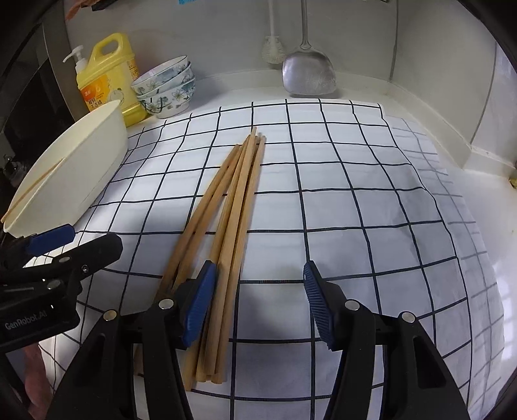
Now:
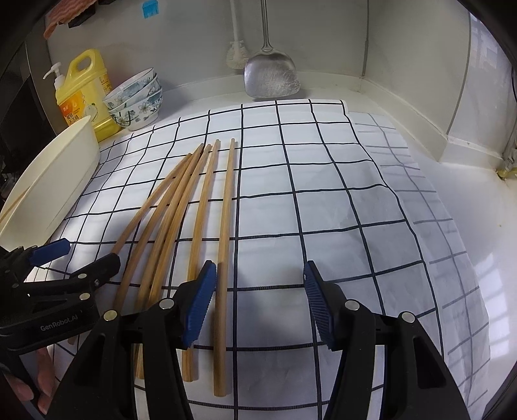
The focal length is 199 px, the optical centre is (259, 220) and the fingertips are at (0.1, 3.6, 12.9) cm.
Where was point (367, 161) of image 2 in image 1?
[407, 164]
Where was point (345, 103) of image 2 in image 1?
[382, 107]
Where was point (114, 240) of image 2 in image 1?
[154, 230]
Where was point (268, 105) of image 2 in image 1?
[312, 102]
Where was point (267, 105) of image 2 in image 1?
[311, 102]
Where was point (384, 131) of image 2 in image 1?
[417, 137]
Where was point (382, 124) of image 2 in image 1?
[415, 130]
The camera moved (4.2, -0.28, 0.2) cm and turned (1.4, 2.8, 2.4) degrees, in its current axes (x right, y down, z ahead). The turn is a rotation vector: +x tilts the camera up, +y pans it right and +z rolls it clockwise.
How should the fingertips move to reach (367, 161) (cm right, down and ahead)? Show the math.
Same point in image 1: (407, 164)
Lens distortion: too large to triangulate
Depth by eye ≈ 18.2 cm
Right of the camera ≈ 11.4 cm
Down from the camera ≈ -6.3 cm
Offset = (right, down, depth) - fingertips = (11.4, -6.3, 18.2) - (0.1, 3.6, 12.9) = (11.3, -9.9, 5.3) cm
Is that point where the fingertips would close? no
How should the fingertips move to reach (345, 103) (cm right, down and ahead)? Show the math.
Same point in image 1: (382, 107)
Lens distortion: too large to triangulate
Depth by eye ≈ 22.9 cm
Right of the camera ≈ 12.2 cm
Down from the camera ≈ -16.7 cm
Offset = (right, down, depth) - fingertips = (12.2, -16.7, 22.9) - (0.1, 3.6, 12.9) = (12.1, -20.3, 10.0) cm
Is that point where the fingertips would close? no
